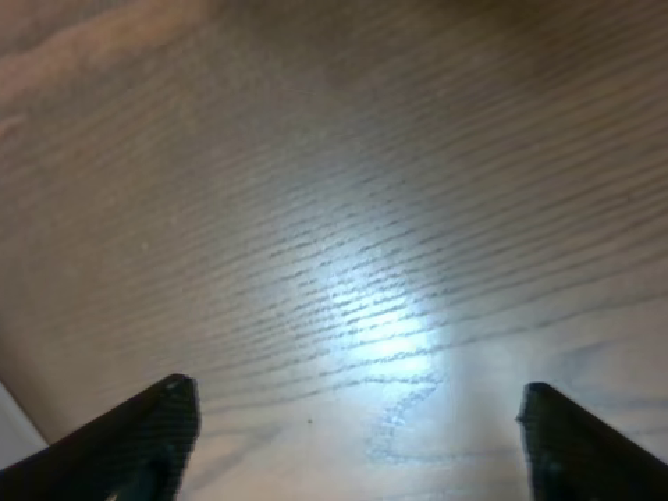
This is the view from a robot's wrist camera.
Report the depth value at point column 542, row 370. 20.1 cm
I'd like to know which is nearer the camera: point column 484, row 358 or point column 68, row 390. point column 484, row 358
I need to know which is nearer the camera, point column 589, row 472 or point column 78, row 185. point column 589, row 472
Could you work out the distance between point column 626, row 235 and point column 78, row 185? 22.8 cm
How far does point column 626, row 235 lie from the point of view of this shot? 17.1 cm
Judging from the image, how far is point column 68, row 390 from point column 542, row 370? 24.4 cm
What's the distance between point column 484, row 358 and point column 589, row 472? 14.0 cm
